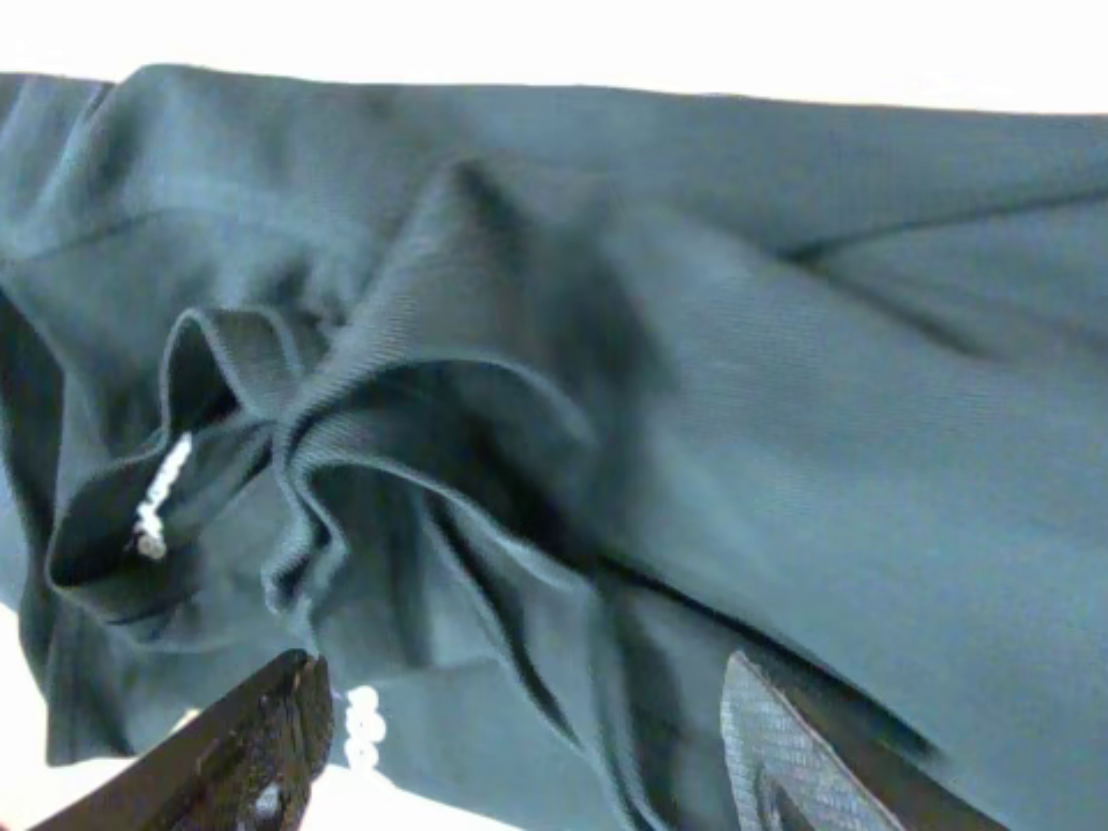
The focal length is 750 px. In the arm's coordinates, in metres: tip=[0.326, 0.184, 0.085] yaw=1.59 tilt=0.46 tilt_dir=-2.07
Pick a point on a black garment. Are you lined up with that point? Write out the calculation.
Black garment: at (659, 382)
Spot straight below the gripper: (665, 508)
Gap right in the picture ≈ -0.002 m
Gap up in the picture ≈ 0.028 m
Picture right, in the arm's axes = (cos(yaw), sin(yaw)) = (cos(1.59), sin(1.59)) = (-0.019, 1.000)
Picture up, in the arm's axes = (-sin(yaw), cos(yaw)) = (-1.000, -0.019)
Move = gap right × picture right + gap up × picture up = -0.002 × (-0.019, 1.000) + 0.028 × (-1.000, -0.019) = (-0.028, -0.003) m
New position = tip + move = (0.326, 0.184) + (-0.028, -0.003) = (0.298, 0.181) m
Distance to move = √((-0.028)² + (-0.003)²) = 0.028 m
Lined up (within 0.02 m)? 0.028 ≥ 0.02, so no
